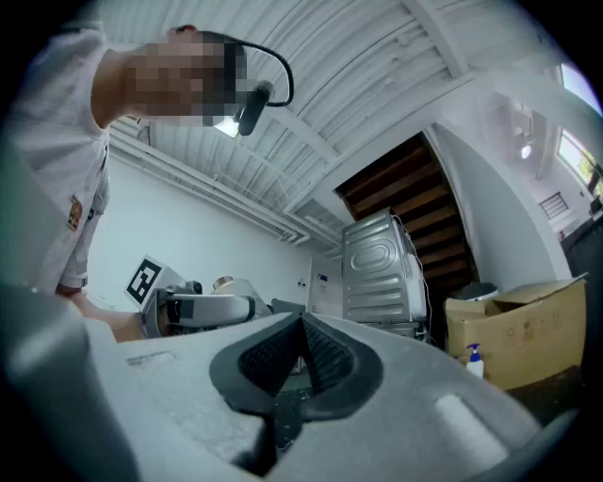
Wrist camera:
So how far away from us is the surface at (284, 198) in this picture? No need to be exact. Answer in a sentence.
As far as I can tell, the surface at (284, 198) is 2.3 m from the camera.

What's the distance from my viewpoint to the surface at (174, 208)? No need to be exact. Answer in a sentence.
From the viewpoint of this photo, the surface at (174, 208) is 1.7 m away.

what depth is the surface at (365, 159) at
No need to be exact. Answer in a sentence.
The estimated depth of the surface at (365, 159) from the camera is 1.4 m.

